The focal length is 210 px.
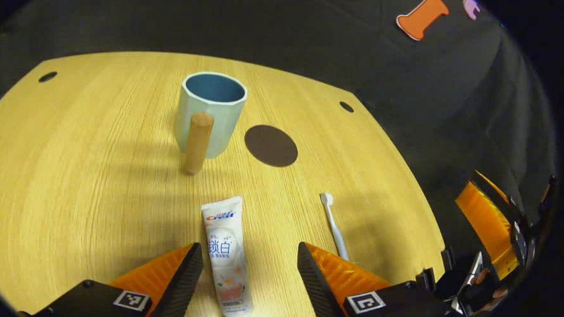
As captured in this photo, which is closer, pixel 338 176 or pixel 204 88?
pixel 204 88

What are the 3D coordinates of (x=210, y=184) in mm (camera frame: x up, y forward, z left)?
(-36, 232, 85)

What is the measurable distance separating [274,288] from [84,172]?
271mm

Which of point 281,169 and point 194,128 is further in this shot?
point 281,169

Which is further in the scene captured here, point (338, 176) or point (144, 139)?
point (338, 176)

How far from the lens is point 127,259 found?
130 millimetres

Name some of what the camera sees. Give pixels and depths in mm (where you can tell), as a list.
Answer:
- bench [67, 188]
- cup [211, 108]: 196 mm
- toothpaste [226, 258]: 161 mm

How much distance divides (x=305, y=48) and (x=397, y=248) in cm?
63.4

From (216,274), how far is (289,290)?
8.7cm

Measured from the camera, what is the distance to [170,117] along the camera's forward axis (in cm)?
27.5

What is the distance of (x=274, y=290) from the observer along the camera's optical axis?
0.175 metres

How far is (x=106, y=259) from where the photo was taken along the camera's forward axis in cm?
11.7

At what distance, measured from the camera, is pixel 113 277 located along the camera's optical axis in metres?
0.108

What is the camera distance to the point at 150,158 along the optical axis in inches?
8.53

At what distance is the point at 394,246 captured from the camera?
29.4cm

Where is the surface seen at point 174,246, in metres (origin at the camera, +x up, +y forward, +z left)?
(-0.100, 0.164, 0.104)

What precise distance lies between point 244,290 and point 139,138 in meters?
0.248

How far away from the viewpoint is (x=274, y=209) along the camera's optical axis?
246 mm
